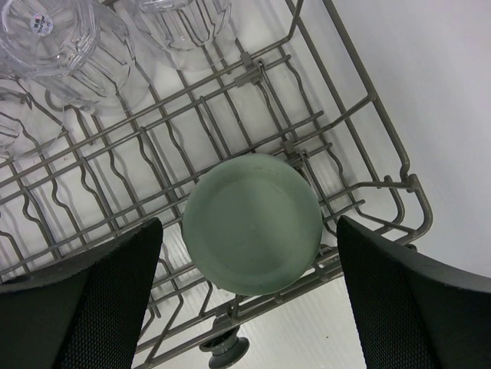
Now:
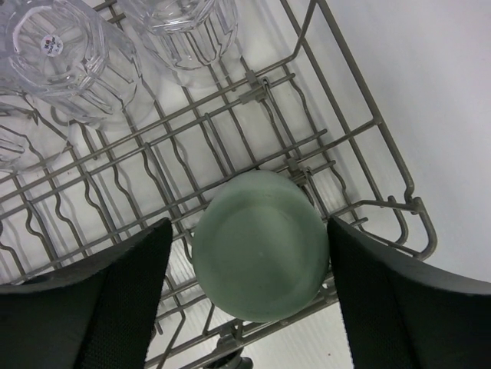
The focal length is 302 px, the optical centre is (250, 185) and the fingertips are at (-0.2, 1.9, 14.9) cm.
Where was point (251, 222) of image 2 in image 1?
[242, 195]
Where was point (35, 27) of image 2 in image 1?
[24, 6]
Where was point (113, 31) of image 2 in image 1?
[105, 12]
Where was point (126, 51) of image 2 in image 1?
[119, 33]
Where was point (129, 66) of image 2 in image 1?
[122, 48]
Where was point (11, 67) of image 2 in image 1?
[1, 47]
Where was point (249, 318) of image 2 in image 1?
[241, 291]
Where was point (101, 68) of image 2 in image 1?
[92, 47]
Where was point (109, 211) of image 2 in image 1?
[106, 197]
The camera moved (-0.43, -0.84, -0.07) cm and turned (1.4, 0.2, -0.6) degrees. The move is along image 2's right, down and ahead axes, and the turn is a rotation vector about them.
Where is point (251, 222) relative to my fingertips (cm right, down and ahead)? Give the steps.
In image 1: (242, 195)
Lens distortion: small
With the camera's turn undone = (242, 195) rotated by (-1.4, -0.2, 0.6) degrees = (241, 202)
Parallax in y = 202 - 222 = -20 px
Pixels from centre = 202 - 185 = 17 px
Depth = (focal length * move down - pixels from centre * move ahead) / parallax = (302 * (-0.84) - 17 * (-0.07)) / (-20) = (-253.68 - (-1.19)) / (-20) = -252.49 / (-20) = 12.6 cm
Right of the camera = (x - centre x) * depth / focal length = (251 - 250) * 12.6 / 302 = 0.0 cm
Down from the camera = (y - centre y) * depth / focal length = (222 - 185) * 12.6 / 302 = 1.5 cm
Offset = (right, down, depth) - fingertips = (0.0, 1.5, 12.6) - (-0.2, 1.9, 14.9) = (0.2, -0.4, -2.3) cm
Would closing now pinch that exact spot? no
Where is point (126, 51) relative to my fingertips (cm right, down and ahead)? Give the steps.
In image 1: (119, 33)
Lens distortion: small, but the point shifts too little to triangulate reliably
Estimated depth ~ 21.1 cm
Right of the camera = (x - centre x) * depth / focal length = (126 - 250) * 21.1 / 302 = -8.7 cm
Down from the camera = (y - centre y) * depth / focal length = (51 - 185) * 21.1 / 302 = -9.4 cm
Offset = (right, down, depth) - fingertips = (-8.7, -9.4, 21.1) - (-0.2, 1.9, 14.9) = (-8.5, -11.3, 6.2) cm
Would closing now pinch that exact spot? no
